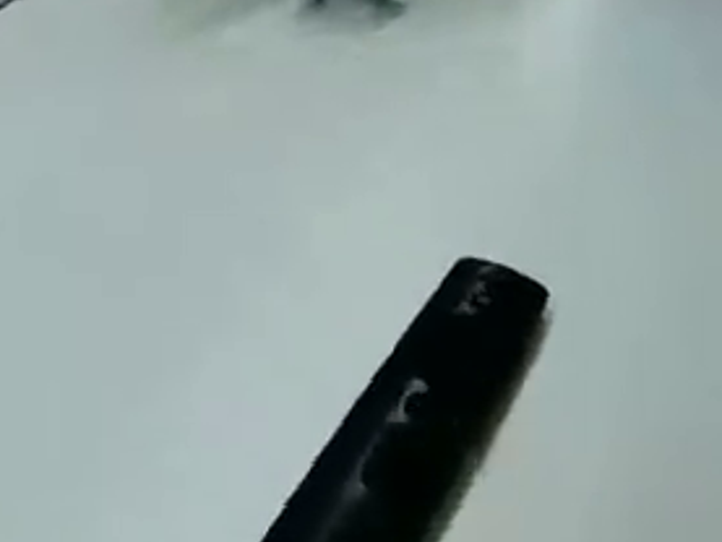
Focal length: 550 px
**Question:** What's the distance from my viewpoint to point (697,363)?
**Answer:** 7.0 in

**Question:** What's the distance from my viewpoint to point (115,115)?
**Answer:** 13.1 in

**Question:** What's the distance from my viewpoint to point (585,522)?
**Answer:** 5.6 in

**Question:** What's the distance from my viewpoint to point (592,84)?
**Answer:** 13.0 in

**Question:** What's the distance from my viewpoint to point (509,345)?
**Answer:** 6.8 in

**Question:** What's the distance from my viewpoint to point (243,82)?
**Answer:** 13.6 in

